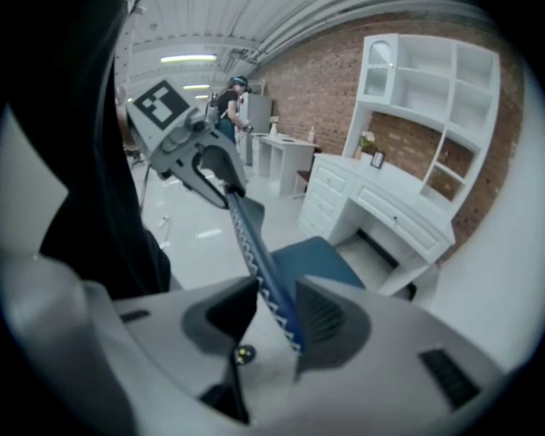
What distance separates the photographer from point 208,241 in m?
1.083

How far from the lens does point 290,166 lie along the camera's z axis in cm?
159.0

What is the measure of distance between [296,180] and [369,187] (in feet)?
3.835

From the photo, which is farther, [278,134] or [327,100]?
[278,134]

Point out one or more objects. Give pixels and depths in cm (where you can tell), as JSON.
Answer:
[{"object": "seat", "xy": [312, 256]}, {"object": "white desk", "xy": [387, 223], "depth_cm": 56.8}]

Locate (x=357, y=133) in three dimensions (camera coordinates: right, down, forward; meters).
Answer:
(0.760, -0.766, 0.971)

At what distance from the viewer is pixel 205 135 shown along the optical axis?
15.4 cm

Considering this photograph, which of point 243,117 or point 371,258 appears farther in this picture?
point 243,117

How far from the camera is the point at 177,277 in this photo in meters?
0.783

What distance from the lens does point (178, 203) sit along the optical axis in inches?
57.51

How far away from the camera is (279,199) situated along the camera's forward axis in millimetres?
1790

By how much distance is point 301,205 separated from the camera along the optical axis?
172.0cm

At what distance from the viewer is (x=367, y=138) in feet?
3.044

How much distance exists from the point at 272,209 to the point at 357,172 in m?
1.071

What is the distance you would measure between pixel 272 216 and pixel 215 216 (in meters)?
0.663

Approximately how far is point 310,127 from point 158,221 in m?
2.396

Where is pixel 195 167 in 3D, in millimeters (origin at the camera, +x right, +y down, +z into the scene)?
(-121, -70, 165)
